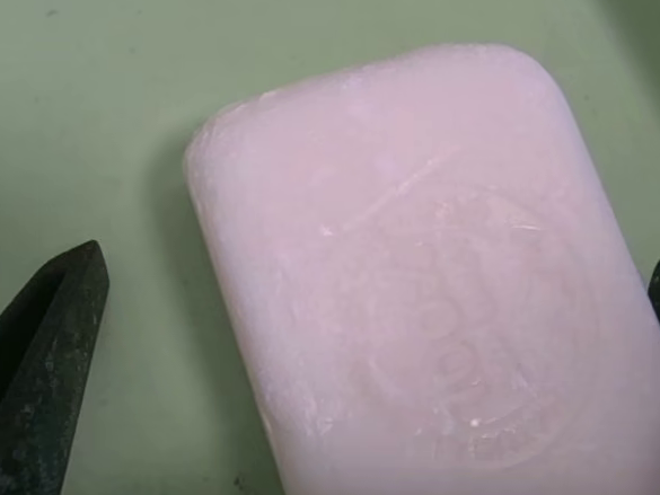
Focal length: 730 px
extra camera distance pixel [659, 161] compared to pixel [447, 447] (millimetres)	42
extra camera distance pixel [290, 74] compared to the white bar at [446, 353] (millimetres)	37
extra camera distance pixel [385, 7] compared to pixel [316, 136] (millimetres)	36
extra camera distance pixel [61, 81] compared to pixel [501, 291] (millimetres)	30
